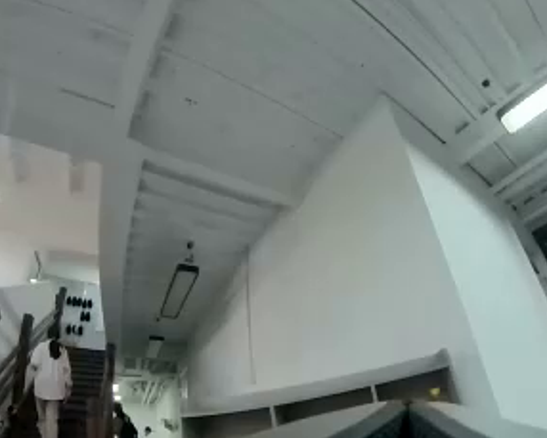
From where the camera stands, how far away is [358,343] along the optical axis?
123.5 cm

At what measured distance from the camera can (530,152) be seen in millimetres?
1847

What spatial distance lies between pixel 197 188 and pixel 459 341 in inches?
83.79

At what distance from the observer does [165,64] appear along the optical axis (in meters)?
1.635

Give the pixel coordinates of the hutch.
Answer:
(320,398)

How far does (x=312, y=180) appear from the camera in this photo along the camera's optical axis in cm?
217.1

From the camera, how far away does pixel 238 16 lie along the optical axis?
1430 mm

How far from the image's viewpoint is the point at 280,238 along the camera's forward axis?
2.394m

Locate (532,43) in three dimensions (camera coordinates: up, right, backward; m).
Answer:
(1.222, 1.455, -1.206)

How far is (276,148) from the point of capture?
2.084 m

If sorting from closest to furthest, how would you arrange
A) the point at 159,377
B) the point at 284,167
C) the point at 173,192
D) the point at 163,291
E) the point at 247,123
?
the point at 247,123, the point at 284,167, the point at 173,192, the point at 163,291, the point at 159,377

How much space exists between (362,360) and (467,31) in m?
1.896

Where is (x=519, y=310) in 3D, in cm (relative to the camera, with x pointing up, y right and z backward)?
(-45.5, 120.5, -103.9)

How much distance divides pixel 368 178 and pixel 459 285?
84.2 cm

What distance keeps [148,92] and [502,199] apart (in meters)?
2.968

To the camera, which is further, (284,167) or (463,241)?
(284,167)

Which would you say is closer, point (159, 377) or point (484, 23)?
point (484, 23)

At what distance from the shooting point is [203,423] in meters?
0.916
